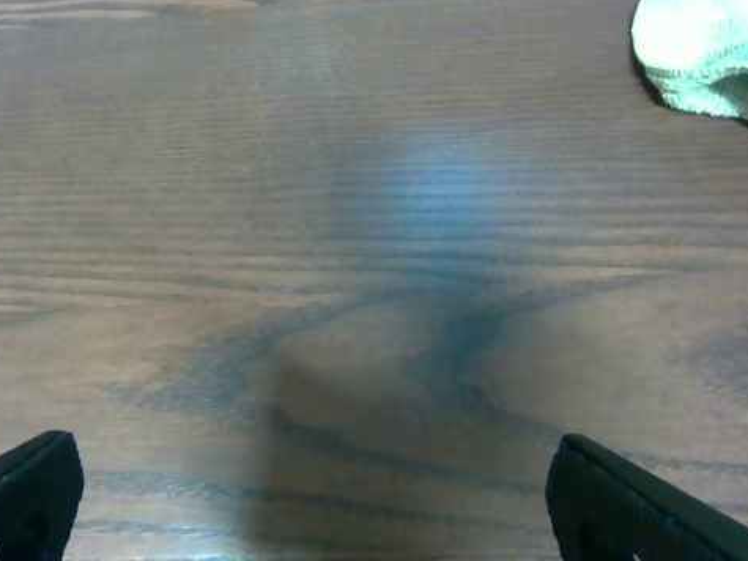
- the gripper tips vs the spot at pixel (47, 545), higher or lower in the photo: higher
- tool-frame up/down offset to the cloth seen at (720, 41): up: 7 centimeters
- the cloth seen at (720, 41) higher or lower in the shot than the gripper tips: higher
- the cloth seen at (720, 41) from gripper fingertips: 28 centimeters
